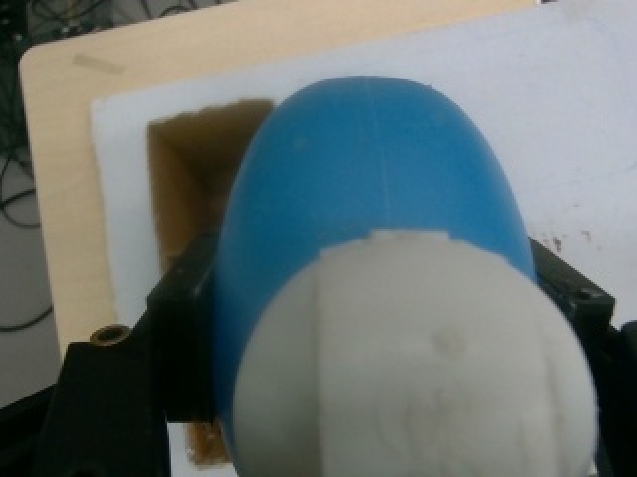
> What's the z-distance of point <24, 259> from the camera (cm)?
105.2 cm
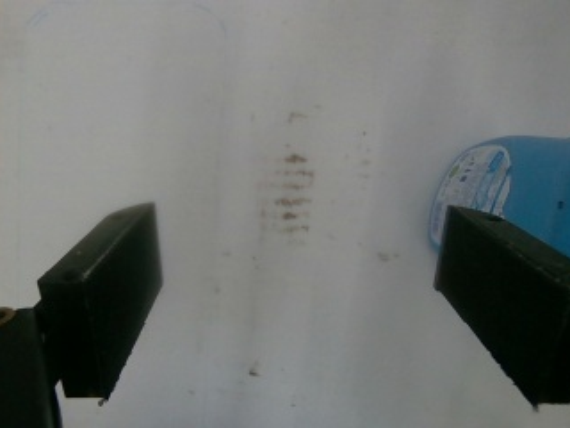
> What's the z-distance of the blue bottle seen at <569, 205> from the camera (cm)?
14.6 cm
